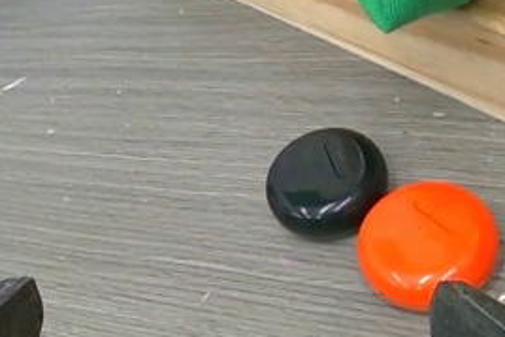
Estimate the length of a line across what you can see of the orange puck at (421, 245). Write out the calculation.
True size ≈ 4.8 cm
Edge pixels: (362, 272), (491, 214)
Size in the image = √((491 - 362)² + (272 - 214)²) = 141 px
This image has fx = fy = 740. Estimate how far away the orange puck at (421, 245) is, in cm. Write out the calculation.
Depth = focal length × true size / size in the image = 740 × 4.8 / 141 = 25.2 cm
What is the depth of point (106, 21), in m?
0.439
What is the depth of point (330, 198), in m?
0.280
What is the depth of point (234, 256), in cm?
30.4
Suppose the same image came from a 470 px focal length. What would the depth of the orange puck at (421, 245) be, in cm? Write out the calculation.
Depth = focal length × true size / size in the image = 470 × 4.8 / 141 = 16.0 cm
